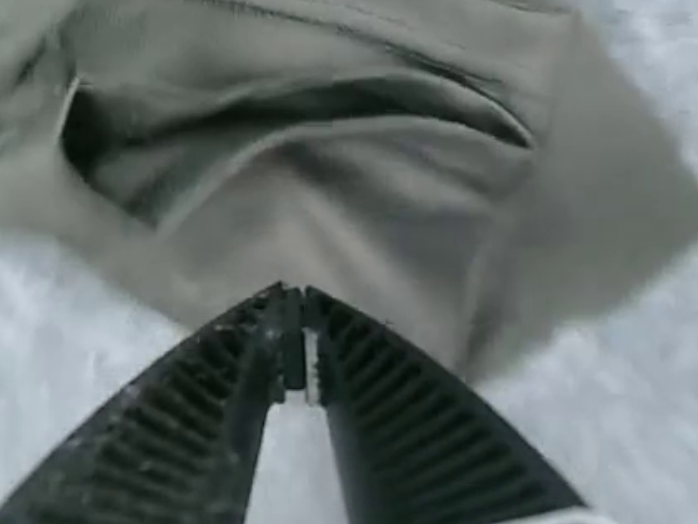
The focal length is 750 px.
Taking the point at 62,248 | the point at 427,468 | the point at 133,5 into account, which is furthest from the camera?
the point at 62,248

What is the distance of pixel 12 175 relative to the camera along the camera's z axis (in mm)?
163

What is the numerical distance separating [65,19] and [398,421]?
0.109 m

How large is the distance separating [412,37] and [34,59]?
0.081 meters

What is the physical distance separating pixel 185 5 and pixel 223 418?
0.300 feet

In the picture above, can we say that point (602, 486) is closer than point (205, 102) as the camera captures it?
No

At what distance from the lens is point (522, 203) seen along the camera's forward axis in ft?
0.589

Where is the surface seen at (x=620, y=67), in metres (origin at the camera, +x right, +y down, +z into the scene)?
(0.065, -0.047, 0.178)

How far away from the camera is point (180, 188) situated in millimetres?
170

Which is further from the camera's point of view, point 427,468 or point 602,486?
point 602,486

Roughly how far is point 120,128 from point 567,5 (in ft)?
0.348

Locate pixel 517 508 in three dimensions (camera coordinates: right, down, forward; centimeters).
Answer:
(1.9, 2.7, 8.7)

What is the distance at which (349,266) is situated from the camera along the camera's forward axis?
0.180 metres

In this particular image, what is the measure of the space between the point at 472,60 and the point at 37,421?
0.487 ft

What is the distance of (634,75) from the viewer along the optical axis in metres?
0.180

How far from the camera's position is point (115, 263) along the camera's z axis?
0.580ft

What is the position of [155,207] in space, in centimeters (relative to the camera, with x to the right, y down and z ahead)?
(-4.4, -1.3, 17.1)

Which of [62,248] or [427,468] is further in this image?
[62,248]

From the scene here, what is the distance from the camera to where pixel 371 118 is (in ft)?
0.547

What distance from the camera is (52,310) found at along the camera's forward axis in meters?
0.196

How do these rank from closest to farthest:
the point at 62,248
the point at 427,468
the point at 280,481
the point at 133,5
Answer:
1. the point at 427,468
2. the point at 133,5
3. the point at 62,248
4. the point at 280,481

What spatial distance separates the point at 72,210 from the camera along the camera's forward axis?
168mm
